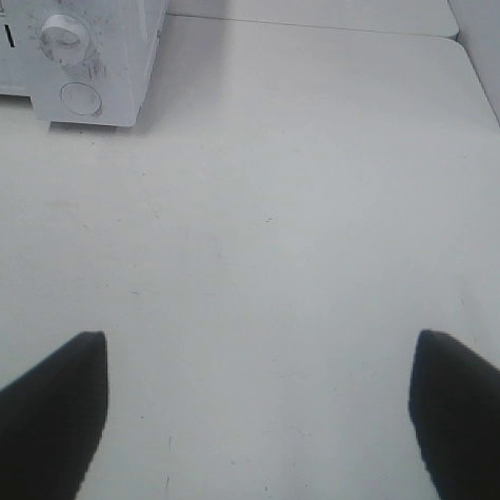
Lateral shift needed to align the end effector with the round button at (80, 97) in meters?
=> 0.158m to the left
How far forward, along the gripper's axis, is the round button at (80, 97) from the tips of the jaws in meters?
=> 0.399m
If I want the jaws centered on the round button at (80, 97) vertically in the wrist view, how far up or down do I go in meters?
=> 0.015m up
